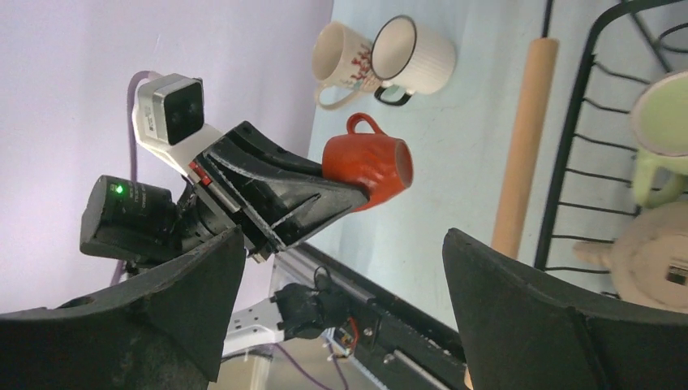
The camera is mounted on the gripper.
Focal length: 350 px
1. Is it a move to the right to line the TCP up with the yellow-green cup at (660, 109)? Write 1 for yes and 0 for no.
1
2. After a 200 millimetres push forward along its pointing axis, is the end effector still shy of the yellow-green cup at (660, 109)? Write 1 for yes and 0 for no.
0
